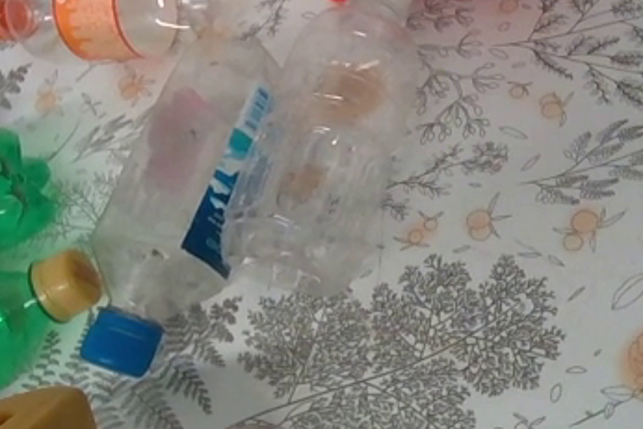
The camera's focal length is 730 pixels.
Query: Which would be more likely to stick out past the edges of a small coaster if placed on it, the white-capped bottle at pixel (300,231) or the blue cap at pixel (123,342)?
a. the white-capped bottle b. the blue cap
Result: a.
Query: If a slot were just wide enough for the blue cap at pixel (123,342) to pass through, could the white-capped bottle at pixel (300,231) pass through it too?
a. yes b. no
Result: b.
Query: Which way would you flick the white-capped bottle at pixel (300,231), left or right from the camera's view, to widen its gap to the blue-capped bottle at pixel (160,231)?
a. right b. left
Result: a.
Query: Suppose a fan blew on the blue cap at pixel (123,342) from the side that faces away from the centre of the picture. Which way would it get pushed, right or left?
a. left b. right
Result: b.
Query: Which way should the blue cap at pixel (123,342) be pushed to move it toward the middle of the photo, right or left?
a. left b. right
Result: b.
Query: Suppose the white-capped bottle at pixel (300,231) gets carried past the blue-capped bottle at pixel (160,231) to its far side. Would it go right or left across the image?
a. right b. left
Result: b.
